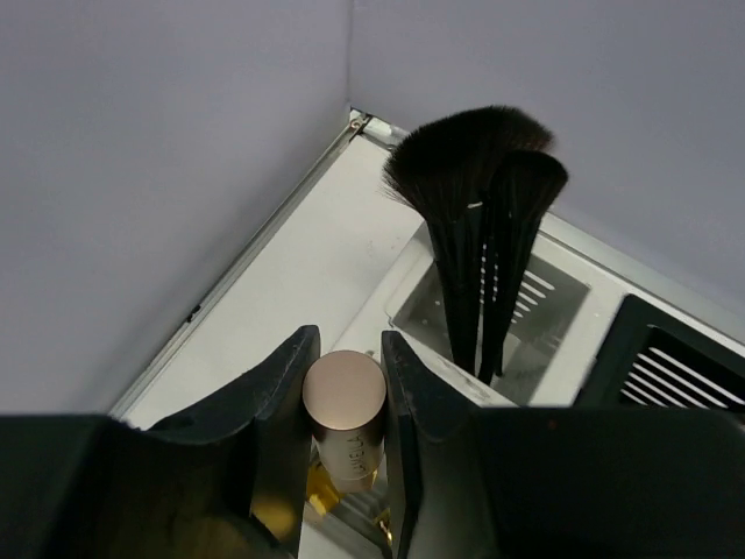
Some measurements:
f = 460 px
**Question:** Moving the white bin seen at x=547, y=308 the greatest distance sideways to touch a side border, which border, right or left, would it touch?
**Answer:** left

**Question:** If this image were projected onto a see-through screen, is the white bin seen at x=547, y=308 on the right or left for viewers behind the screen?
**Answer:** left

